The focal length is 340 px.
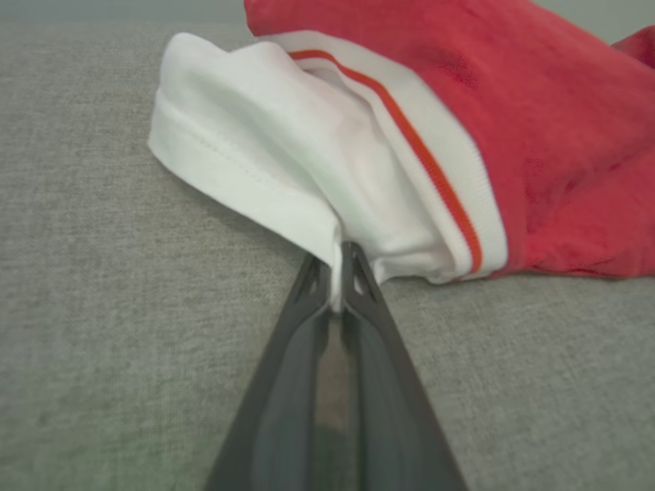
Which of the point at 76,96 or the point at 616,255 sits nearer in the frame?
the point at 616,255

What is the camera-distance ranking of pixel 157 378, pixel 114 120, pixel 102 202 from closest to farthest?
pixel 157 378 < pixel 102 202 < pixel 114 120

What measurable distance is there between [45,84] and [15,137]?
0.113 feet

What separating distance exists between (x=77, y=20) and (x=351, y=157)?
185 mm

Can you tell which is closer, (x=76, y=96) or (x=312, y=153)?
(x=312, y=153)

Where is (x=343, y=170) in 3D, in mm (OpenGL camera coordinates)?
(5, 21, -91)

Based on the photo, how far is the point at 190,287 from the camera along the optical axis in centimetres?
8.9

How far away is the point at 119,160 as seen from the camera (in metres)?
0.109

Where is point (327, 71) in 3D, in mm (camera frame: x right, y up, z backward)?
(0, 59, -111)

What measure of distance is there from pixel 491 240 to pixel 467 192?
0.046ft

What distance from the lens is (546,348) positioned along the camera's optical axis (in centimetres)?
9.4

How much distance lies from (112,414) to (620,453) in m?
0.123

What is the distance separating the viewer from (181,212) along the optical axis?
0.333ft

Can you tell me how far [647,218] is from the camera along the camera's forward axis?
10.5 centimetres

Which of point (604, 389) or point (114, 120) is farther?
point (114, 120)

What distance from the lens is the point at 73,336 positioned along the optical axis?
0.078 m

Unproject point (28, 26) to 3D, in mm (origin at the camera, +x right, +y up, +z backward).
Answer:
(-154, 113, -157)

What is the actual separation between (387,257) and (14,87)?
0.525 feet

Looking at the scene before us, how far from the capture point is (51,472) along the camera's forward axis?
0.064m

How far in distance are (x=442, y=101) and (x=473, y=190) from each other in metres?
0.025

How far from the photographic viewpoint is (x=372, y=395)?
2.50 inches

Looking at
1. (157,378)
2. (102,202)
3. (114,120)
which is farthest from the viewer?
(114,120)

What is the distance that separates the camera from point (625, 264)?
106 millimetres
